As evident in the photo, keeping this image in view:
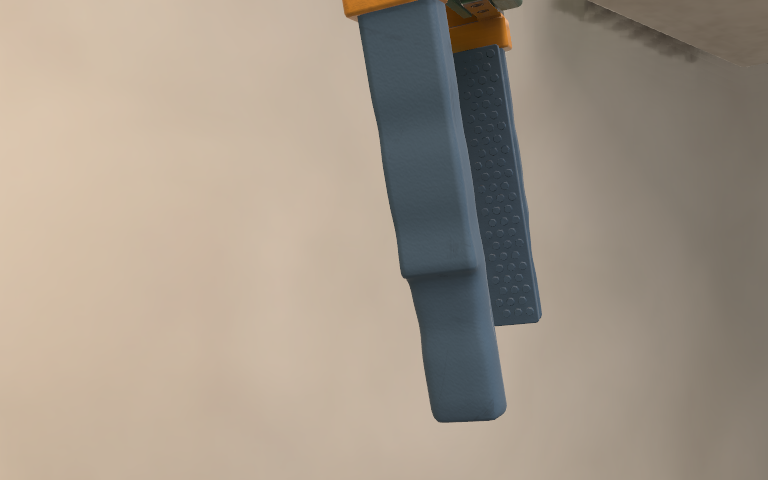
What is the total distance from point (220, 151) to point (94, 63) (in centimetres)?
15.1

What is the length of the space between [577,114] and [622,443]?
538 mm

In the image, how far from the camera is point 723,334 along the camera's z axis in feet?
4.220

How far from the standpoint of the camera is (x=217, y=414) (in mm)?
762

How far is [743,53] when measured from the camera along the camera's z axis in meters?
1.092

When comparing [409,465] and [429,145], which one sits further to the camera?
[409,465]

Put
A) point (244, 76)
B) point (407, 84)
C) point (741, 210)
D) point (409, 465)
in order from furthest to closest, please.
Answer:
point (741, 210) → point (409, 465) → point (244, 76) → point (407, 84)

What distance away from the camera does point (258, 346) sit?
78.6 cm

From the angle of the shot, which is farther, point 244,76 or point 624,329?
point 624,329

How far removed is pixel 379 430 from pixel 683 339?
2.084ft

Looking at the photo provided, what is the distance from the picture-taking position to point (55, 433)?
67.4cm

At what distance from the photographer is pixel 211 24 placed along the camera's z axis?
747mm

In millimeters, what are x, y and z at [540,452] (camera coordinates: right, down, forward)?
(233, 316, 1035)

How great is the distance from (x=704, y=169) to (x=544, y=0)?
0.464m

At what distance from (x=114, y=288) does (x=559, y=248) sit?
25.13 inches

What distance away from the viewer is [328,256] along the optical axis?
32.76 inches

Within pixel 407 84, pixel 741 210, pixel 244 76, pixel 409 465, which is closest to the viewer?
pixel 407 84

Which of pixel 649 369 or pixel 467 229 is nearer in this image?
pixel 467 229

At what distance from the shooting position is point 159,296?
0.725 metres

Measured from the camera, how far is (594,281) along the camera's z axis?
1.090 m

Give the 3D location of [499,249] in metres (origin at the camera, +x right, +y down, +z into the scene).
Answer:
(0.042, 0.003, 0.251)

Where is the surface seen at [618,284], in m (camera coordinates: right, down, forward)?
(0.378, 0.072, 1.121)

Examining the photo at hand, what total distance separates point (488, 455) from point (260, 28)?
64.3 centimetres
